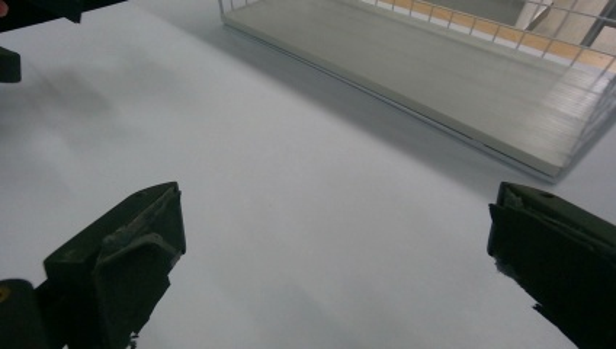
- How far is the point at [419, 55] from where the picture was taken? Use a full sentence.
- Looking through the camera, the point at [419, 55] is about 32 cm away.
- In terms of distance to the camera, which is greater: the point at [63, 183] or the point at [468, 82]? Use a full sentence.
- Between the point at [63, 183] and the point at [468, 82], the one lying at greater depth is the point at [468, 82].
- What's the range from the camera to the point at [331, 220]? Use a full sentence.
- The point at [331, 220] appears at a camera distance of 21 cm.
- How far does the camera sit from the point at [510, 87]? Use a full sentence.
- Relative to the camera, the point at [510, 87] sits at a depth of 28 cm.
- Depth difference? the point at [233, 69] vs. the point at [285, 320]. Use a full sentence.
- Relative to the camera, the point at [233, 69] is deeper than the point at [285, 320] by 17 cm.
